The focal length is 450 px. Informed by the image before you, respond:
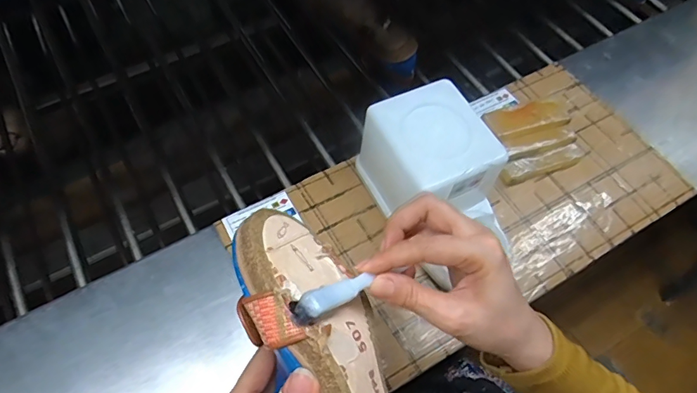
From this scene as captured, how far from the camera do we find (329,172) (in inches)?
20.25

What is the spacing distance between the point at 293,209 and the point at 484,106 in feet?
0.917

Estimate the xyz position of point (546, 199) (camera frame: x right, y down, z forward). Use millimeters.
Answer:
(222, 3, 511)

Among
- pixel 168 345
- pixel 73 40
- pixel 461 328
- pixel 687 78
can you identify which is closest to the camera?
pixel 461 328

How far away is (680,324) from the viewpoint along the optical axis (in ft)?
4.274

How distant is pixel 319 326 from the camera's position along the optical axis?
0.785ft

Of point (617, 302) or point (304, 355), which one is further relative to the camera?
point (617, 302)

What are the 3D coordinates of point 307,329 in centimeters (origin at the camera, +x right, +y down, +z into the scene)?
(-2.2, 7.1, 23.5)

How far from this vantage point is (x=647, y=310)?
131.3 cm

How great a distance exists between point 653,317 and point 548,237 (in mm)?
1092

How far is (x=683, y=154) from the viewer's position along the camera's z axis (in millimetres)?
570

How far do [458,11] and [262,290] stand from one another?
65.1 centimetres

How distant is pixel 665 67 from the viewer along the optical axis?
644mm

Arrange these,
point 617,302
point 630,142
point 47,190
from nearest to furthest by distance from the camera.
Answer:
point 630,142 < point 47,190 < point 617,302

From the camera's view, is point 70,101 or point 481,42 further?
point 70,101

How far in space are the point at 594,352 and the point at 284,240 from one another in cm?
128.3

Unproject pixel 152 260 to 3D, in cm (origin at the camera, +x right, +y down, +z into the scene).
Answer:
(-20.5, 6.7, 45.6)

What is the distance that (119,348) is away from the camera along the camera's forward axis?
40.5cm

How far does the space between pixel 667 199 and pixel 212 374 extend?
1.729 ft

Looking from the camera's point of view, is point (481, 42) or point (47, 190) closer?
point (481, 42)

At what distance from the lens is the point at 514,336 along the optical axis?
274mm

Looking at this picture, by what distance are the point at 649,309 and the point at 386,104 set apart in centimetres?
127.9

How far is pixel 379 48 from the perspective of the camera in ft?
2.057
